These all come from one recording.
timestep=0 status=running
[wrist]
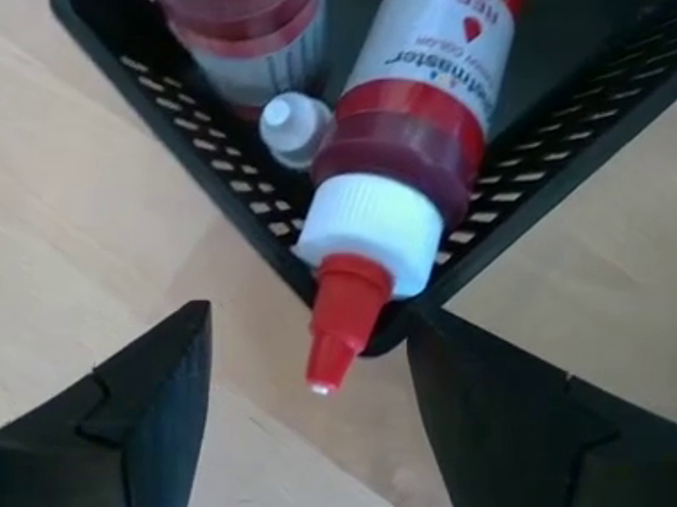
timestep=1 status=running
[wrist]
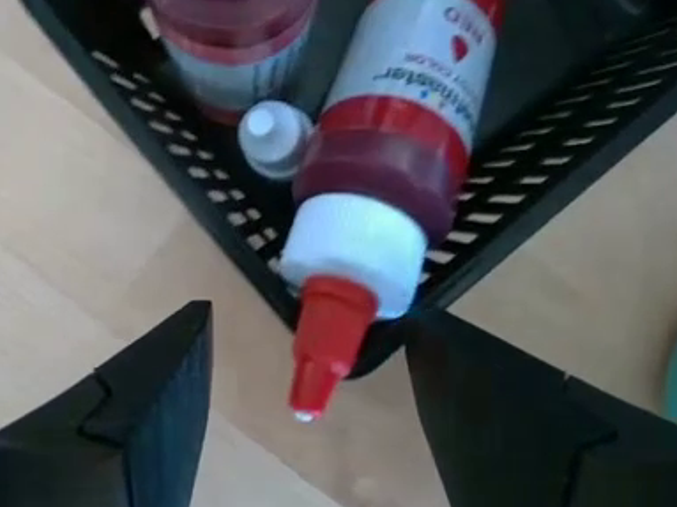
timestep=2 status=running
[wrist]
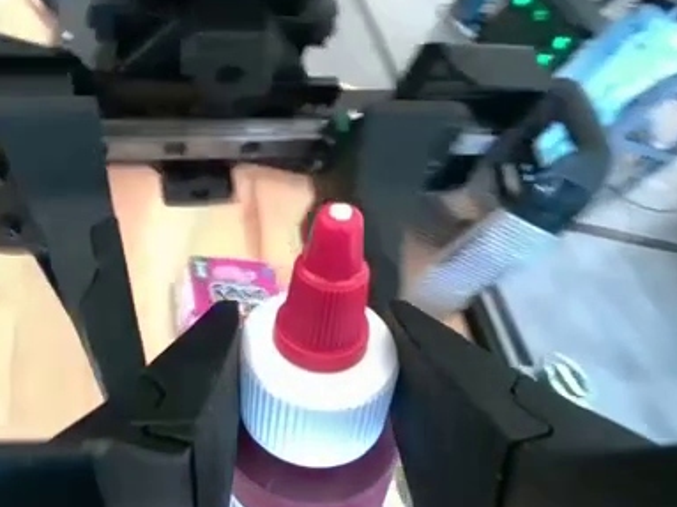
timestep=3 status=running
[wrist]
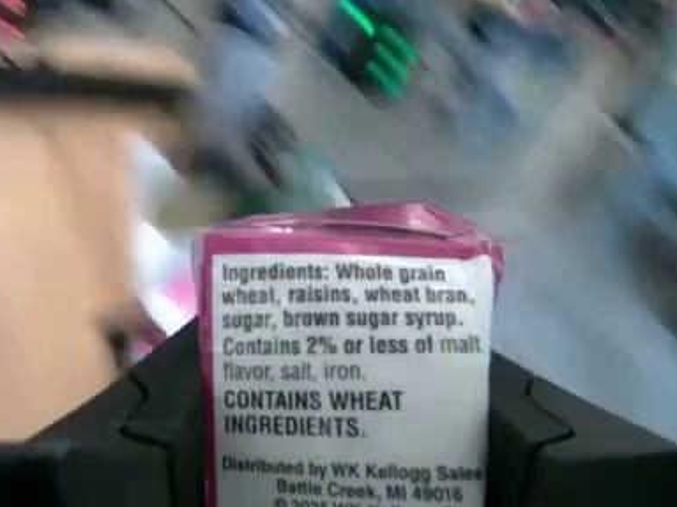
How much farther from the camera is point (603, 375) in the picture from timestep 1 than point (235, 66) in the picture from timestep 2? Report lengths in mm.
42
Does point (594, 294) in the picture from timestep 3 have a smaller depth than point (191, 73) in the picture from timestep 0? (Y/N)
N
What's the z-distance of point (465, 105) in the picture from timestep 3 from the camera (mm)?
3631
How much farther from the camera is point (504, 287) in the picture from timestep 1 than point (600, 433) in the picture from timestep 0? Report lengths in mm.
113
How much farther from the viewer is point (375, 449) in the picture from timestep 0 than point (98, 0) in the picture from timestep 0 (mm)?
43
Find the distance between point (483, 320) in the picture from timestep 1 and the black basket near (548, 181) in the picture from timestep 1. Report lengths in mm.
59
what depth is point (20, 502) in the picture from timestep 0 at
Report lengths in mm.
36
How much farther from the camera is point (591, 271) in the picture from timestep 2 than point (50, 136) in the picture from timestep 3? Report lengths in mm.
2150
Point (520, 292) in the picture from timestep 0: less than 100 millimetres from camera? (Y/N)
N
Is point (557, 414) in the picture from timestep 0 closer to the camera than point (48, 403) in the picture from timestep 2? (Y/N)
Y
